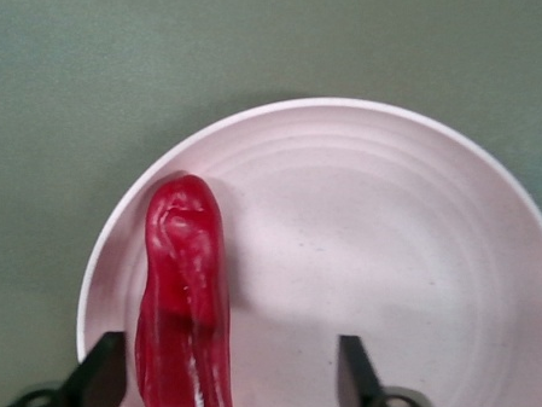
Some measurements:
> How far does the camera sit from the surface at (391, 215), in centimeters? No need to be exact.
20cm.
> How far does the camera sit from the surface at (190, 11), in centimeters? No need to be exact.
19cm.
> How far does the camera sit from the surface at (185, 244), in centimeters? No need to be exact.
17cm.
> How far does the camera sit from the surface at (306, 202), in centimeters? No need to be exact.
20cm.
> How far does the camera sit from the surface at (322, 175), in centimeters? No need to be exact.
20cm.
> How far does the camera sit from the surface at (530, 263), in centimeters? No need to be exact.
19cm.
